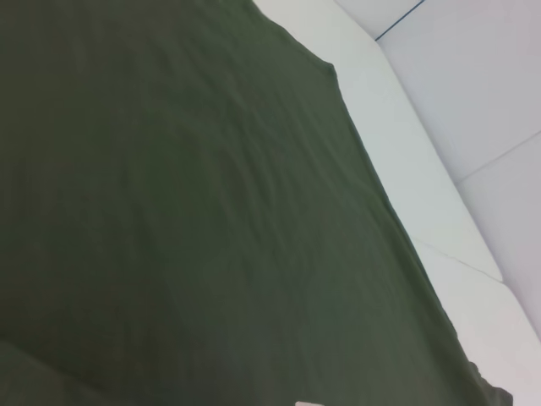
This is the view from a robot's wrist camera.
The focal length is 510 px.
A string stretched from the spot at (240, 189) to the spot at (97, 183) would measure 121 millimeters.
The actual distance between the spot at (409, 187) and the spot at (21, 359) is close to 595 millimeters.
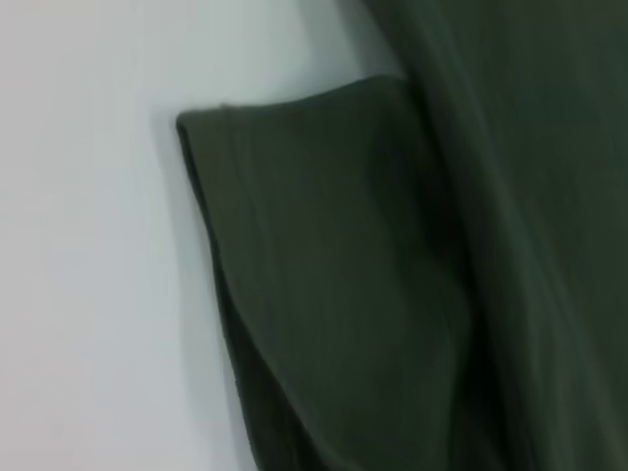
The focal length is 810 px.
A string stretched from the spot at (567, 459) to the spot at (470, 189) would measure 78 millimeters.
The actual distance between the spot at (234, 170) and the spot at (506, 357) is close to 90 millimeters.
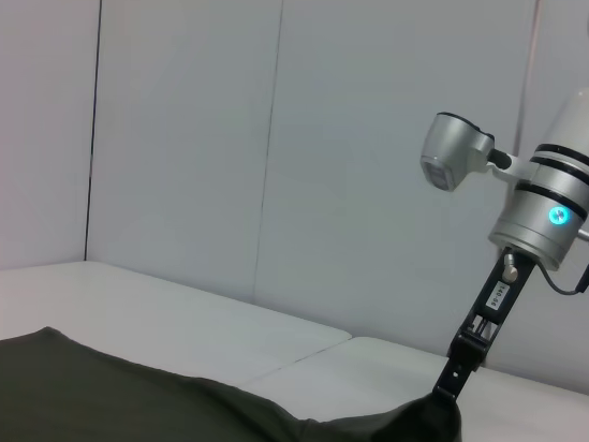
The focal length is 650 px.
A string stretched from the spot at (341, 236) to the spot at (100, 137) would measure 515 millimeters.
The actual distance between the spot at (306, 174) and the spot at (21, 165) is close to 487 millimeters.
